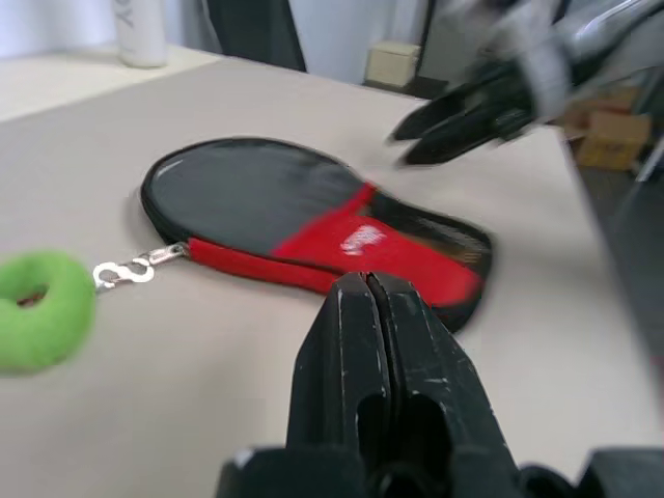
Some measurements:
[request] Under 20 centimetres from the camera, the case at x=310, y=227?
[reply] no
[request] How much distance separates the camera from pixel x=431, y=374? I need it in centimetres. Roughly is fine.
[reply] 6
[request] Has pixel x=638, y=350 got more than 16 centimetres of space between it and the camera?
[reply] yes
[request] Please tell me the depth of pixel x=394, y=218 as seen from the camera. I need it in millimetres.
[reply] 334
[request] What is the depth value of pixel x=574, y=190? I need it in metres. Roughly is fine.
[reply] 0.45
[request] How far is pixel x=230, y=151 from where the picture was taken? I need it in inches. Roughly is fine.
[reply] 15
